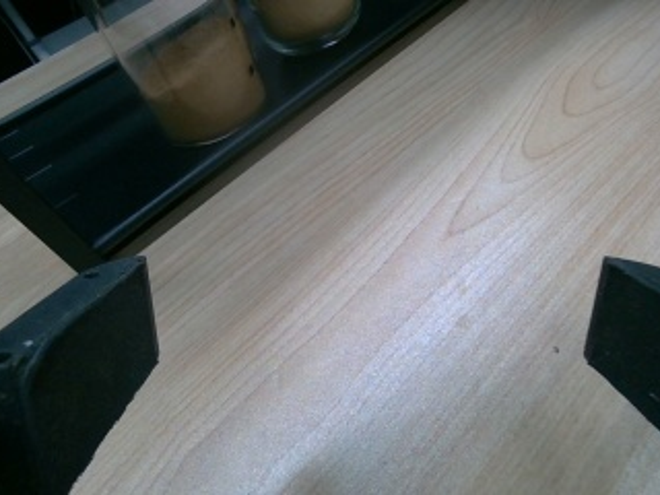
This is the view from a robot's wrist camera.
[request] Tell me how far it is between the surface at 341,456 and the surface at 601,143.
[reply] Roughly 0.198 metres in a straight line.
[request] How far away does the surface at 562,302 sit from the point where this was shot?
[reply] 0.180 metres, roughly.
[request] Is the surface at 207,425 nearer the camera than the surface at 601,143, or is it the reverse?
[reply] The closer one is the surface at 207,425.
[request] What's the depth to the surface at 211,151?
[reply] Estimated at 0.283 metres.
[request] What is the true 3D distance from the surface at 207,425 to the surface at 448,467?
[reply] Just about 0.094 metres.
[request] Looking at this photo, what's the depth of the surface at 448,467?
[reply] Its depth is about 0.150 metres.
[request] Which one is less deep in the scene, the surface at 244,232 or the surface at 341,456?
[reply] That's the surface at 341,456.
